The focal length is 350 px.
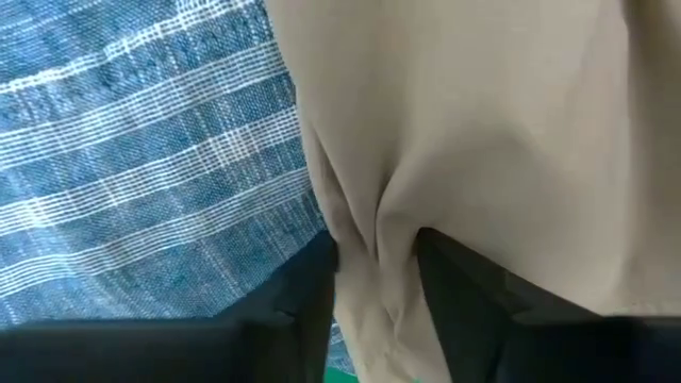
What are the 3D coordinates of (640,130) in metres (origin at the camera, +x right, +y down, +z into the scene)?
(0.091, -0.018, 0.101)

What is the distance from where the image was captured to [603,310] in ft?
0.398

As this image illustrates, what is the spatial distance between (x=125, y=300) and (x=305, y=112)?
3.09 inches

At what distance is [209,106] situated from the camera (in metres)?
0.085

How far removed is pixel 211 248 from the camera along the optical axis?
0.099 meters

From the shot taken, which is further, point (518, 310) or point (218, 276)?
point (218, 276)

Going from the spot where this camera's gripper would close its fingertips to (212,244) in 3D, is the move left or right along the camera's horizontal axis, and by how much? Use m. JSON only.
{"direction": "left", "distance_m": 0.046}

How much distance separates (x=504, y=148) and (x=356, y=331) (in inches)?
2.94

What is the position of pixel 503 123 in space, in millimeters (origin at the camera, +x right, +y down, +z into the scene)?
(45, -18, 92)

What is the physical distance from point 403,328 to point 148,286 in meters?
0.082

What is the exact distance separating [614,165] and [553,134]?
0.027m

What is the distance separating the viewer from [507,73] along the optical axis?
0.088 metres

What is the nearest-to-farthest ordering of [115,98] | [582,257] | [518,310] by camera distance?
1. [518,310]
2. [115,98]
3. [582,257]

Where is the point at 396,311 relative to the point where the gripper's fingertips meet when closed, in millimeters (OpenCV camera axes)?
(9, 21, 3)

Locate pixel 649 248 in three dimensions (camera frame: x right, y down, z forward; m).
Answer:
(0.106, 0.019, 0.114)

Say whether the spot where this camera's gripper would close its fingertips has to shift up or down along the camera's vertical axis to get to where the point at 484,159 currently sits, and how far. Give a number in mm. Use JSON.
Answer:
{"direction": "up", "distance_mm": 27}

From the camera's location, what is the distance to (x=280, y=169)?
0.305ft

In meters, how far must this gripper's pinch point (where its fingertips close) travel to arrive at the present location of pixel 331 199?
0.024

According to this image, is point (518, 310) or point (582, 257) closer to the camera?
point (518, 310)

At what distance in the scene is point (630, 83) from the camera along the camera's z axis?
96 millimetres

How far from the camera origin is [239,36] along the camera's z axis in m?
0.081

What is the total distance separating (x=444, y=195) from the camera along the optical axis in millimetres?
99

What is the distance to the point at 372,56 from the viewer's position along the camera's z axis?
0.279ft

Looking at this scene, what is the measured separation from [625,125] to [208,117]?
11.9 centimetres

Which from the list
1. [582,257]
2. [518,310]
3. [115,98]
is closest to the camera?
[518,310]

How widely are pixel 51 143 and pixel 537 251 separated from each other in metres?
0.141
